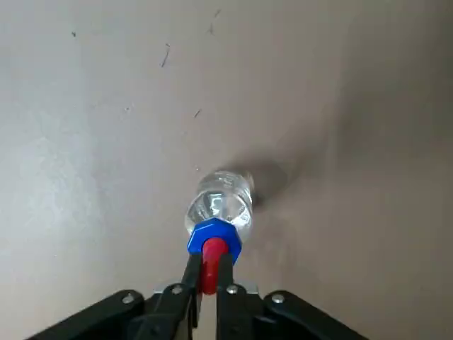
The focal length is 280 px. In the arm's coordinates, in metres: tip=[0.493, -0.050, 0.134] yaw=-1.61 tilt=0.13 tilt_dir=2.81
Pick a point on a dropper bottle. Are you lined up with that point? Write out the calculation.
Dropper bottle: at (219, 206)
Where the gripper would land: (214, 255)
Gap right in the image ≈ -0.001 m
Gap up in the image ≈ 0.013 m
Image right, in the arm's axes = (cos(yaw), sin(yaw)) = (cos(-1.61), sin(-1.61)) = (-0.039, -0.999)
Image up, in the arm's axes = (-sin(yaw), cos(yaw)) = (0.999, -0.039)
Move = gap right · image right + gap up · image up = -0.001 · (-0.039, -0.999) + 0.013 · (0.999, -0.039) = (0.013, 0.000) m
Target = tip + move = (0.493, -0.050) + (0.013, 0.000) = (0.506, -0.050) m
Distance to move = √(0.013² + 0.000²) = 0.013 m
Lined up (within 0.02 m)? 0.013 < 0.02, so yes
